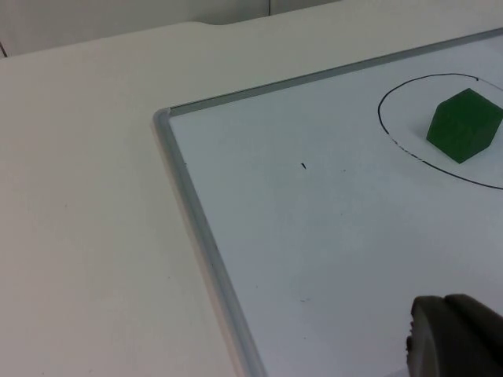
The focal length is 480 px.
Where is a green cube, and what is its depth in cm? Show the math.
Location: (467, 119)
Edges: (445, 153), (482, 97)
Size in the image = sqrt((482 - 445)**2 + (153 - 97)**2) = 67 px
Actual size ~ 6.9 cm
Distance = focal length * actual size / size in the image = 480 * 6.9 / 67 = 49.4 cm
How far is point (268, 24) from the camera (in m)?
0.73
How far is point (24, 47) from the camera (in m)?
0.70
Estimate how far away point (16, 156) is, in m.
0.54
